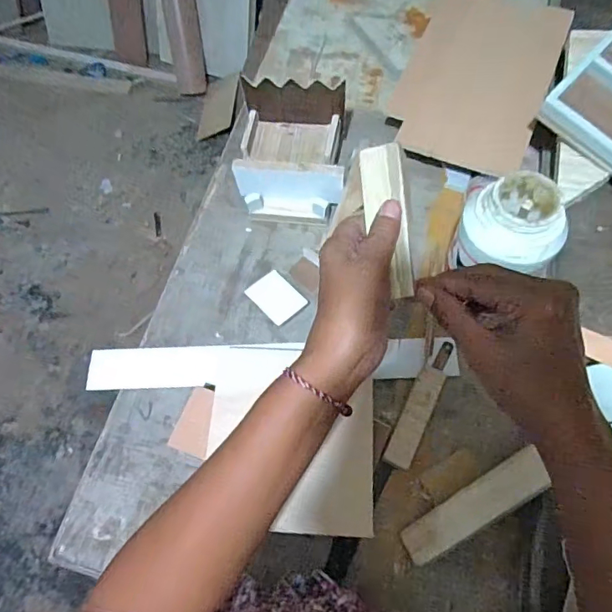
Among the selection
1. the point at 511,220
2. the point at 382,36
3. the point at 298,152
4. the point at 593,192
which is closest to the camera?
the point at 511,220

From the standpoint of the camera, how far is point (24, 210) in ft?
6.22

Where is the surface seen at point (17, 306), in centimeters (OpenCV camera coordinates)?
(-99.4, 0.1, 164.1)

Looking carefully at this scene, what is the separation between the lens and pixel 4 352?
5.177 feet

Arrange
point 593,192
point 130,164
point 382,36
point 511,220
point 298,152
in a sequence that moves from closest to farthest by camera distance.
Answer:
point 511,220
point 593,192
point 298,152
point 382,36
point 130,164

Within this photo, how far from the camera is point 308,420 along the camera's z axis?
0.913ft

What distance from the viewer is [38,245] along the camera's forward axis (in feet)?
5.97

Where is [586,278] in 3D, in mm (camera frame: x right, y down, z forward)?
(304, -29, 515)

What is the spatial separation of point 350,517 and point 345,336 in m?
0.23

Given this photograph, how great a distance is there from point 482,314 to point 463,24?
2.101 ft

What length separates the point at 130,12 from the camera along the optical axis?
2107 millimetres

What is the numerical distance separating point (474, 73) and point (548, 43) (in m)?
0.11

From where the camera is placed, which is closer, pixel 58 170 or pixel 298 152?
pixel 298 152

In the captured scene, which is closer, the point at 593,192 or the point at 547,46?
the point at 593,192

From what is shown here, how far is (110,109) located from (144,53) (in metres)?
0.36

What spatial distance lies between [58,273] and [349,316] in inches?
66.07

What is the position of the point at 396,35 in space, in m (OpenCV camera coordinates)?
(0.152, -0.452, 0.796)

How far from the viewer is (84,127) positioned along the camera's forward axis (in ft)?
6.77

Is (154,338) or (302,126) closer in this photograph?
(154,338)

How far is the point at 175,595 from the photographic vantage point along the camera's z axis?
0.884 ft

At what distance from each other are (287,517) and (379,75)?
0.66 meters

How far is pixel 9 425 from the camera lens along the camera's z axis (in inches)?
57.49

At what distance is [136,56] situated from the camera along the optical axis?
2201 millimetres
